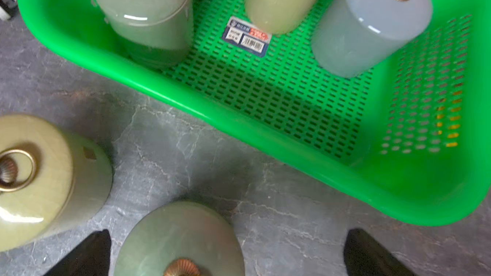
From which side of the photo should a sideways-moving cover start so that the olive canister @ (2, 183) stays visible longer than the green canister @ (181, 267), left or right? right
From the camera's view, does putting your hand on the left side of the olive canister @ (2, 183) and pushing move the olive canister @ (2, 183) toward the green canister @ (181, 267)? yes
